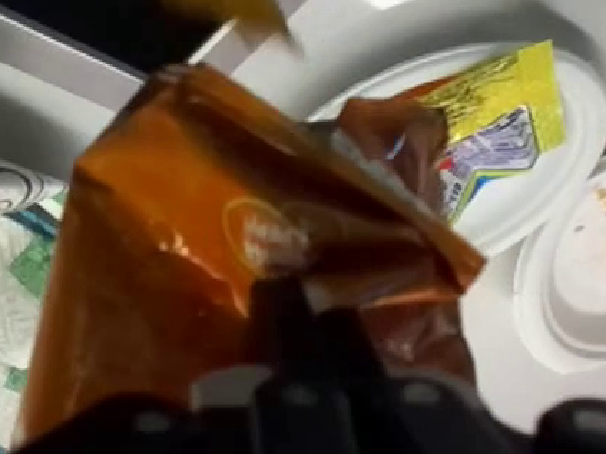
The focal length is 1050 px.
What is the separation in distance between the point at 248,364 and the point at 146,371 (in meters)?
0.02

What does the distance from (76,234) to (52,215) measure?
192 millimetres

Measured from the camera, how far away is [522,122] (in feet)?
1.38

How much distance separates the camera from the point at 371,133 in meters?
0.18

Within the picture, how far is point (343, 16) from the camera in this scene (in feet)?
1.21

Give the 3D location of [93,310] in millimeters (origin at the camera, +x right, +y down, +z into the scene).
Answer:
(-33, 13, 164)

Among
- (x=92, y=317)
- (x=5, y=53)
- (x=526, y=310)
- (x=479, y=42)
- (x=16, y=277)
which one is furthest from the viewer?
(x=526, y=310)

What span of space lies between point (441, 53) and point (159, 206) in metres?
0.23

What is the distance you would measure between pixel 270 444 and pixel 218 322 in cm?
5.2

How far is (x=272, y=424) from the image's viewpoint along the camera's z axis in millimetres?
119

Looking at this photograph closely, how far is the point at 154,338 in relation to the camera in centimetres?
16.2

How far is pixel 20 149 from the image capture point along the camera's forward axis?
365mm

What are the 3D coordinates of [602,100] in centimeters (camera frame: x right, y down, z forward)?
(11.0, -4.7, 42.5)

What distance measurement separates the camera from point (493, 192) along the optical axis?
0.46 meters

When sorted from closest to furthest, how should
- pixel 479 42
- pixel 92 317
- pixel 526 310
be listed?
1. pixel 92 317
2. pixel 479 42
3. pixel 526 310

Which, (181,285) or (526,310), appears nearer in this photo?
(181,285)

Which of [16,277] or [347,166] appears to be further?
[16,277]

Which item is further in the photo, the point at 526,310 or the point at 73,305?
the point at 526,310

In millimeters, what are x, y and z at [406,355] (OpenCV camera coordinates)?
(15, 19, 161)

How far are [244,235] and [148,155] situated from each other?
2.1 cm

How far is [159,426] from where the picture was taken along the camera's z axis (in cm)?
11.7

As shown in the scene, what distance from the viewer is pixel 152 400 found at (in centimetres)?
12.1
